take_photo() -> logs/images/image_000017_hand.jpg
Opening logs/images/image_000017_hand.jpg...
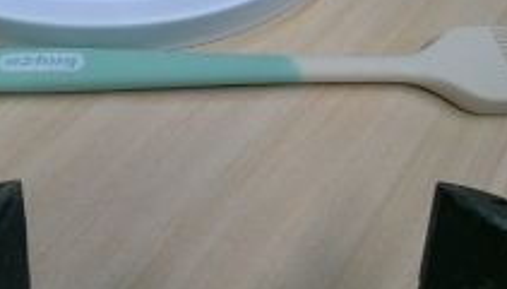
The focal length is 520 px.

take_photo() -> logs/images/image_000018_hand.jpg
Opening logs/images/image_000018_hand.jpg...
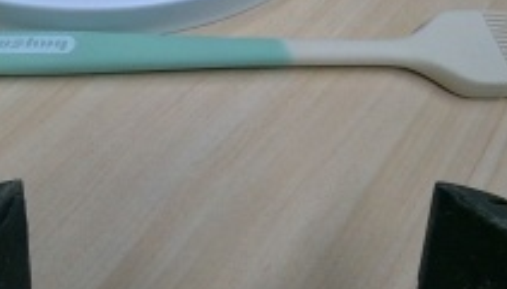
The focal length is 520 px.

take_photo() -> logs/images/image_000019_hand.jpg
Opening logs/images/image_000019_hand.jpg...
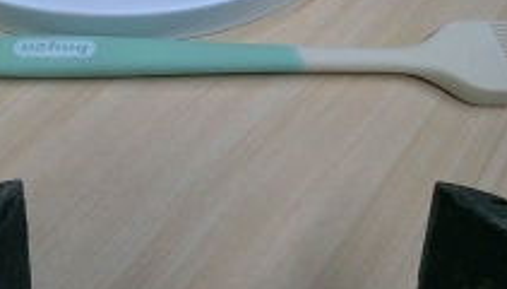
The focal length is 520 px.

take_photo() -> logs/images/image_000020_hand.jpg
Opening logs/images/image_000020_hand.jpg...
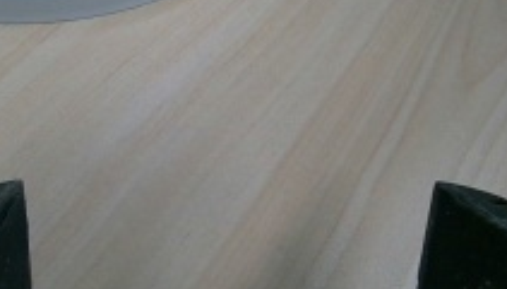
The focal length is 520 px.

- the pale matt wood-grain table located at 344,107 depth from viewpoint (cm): 17.4
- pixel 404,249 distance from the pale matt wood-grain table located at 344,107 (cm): 4.9
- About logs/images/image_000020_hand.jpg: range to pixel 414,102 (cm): 18.2
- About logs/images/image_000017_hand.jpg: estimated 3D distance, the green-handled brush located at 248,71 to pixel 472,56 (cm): 7.2
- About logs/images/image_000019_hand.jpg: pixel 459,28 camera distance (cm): 18.7
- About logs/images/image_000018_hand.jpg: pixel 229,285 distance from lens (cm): 12.7
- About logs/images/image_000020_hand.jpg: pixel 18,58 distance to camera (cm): 15.5
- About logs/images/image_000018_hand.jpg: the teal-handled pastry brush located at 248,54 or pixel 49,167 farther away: teal-handled pastry brush located at 248,54
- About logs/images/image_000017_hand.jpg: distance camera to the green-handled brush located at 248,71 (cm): 15.9
